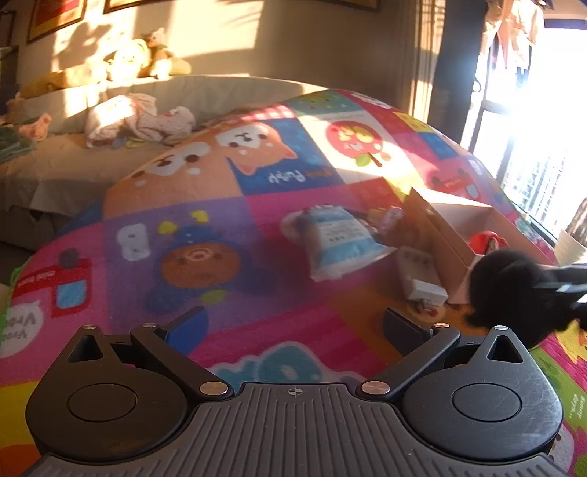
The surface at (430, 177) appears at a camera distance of 54.4 centimeters.
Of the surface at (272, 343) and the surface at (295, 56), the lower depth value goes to the surface at (272, 343).
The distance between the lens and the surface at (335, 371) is 19.0 centimeters.
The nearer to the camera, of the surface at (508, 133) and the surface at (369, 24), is the surface at (369, 24).
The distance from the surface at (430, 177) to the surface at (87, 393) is 63.7 centimeters.
